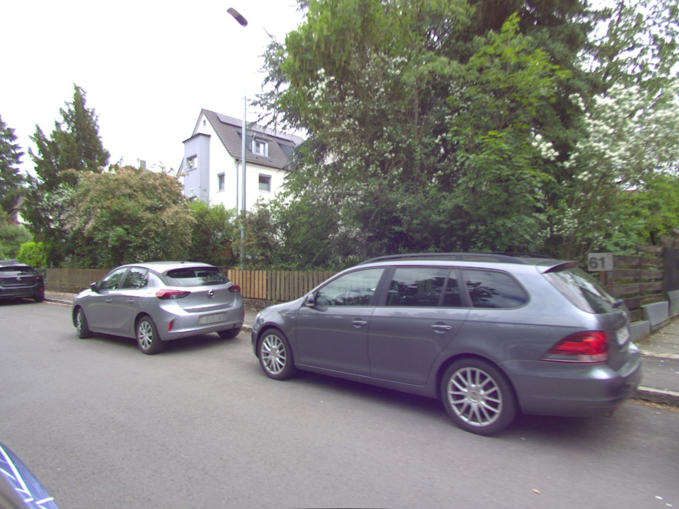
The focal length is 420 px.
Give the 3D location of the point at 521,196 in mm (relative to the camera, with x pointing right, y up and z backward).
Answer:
(3234, 1000, -7470)

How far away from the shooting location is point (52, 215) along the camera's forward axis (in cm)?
1843

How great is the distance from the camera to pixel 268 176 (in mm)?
31512

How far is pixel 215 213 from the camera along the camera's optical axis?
78.5ft

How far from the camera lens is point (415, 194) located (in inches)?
301

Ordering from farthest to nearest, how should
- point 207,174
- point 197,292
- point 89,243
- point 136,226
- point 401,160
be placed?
point 207,174 > point 89,243 > point 136,226 > point 401,160 > point 197,292

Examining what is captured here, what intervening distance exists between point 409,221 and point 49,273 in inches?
754

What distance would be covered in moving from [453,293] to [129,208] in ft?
48.0

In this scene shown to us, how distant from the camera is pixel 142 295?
22.1ft

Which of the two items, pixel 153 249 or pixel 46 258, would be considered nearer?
pixel 153 249

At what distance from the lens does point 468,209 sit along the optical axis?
800 centimetres

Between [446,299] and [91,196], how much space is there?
1626 cm

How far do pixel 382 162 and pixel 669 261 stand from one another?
574 cm

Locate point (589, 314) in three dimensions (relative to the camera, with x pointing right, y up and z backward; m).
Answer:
(1.81, -0.42, -3.03)

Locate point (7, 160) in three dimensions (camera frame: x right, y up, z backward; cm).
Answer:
(-5176, 1421, -6678)

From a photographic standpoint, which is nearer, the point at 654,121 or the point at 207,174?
the point at 654,121

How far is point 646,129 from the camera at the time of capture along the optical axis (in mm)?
5481

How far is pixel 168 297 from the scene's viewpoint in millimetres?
6538

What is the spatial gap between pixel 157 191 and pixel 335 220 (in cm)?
852

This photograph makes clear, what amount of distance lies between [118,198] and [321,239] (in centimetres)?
904

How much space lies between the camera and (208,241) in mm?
24175

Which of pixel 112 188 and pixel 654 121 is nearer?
pixel 654 121

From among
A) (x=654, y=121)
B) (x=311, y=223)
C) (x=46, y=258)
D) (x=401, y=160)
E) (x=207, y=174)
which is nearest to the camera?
(x=654, y=121)
